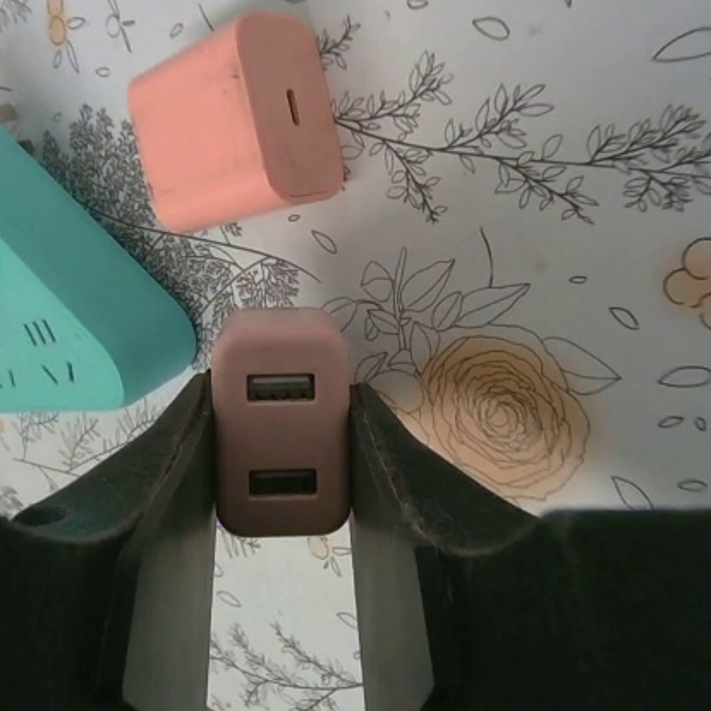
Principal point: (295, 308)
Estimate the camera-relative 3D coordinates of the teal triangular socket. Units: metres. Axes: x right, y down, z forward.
(-0.093, -0.004, 0.213)
